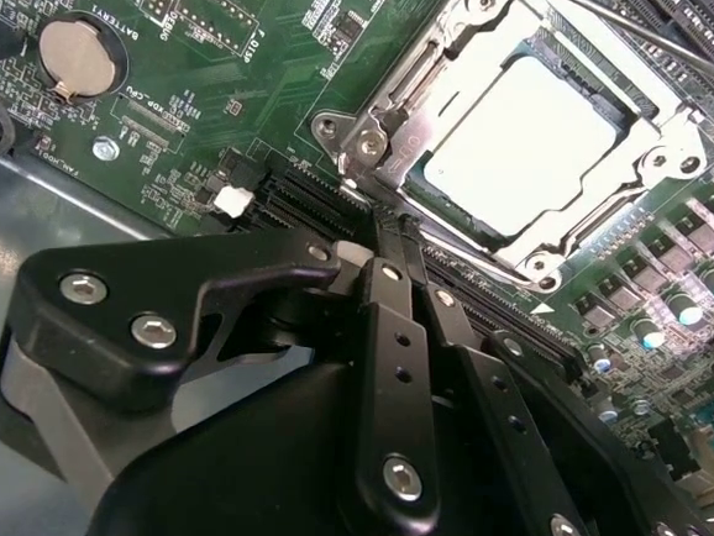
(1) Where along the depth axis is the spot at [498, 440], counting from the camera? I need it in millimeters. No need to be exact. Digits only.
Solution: 77
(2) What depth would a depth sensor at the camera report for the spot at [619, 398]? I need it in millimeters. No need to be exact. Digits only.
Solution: 208
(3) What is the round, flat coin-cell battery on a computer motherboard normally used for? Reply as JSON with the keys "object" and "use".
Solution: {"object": "coin-cell battery", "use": "keeping the clock and BIOS settings powered when the computer is off"}
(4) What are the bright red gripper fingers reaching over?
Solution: The gripper fingers are black, not red; they're over a motherboard.
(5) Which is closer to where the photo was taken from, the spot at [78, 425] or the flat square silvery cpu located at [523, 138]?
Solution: spot at [78, 425]
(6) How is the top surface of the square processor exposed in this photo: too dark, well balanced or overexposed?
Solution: Overexposed
